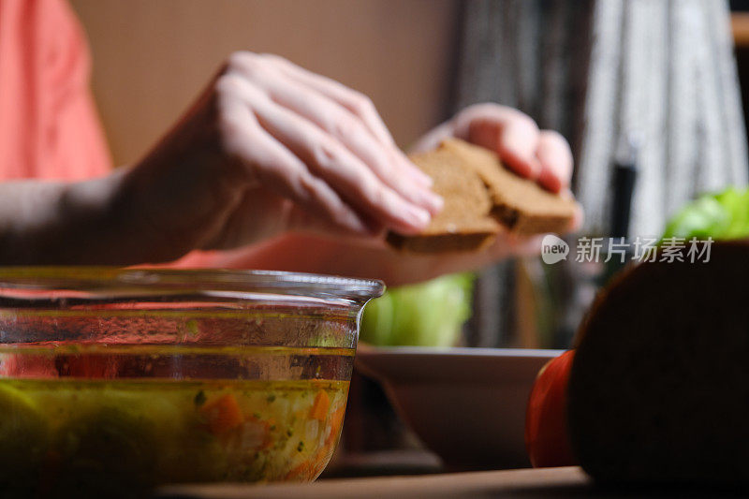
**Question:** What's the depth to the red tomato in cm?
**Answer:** 58 centimetres

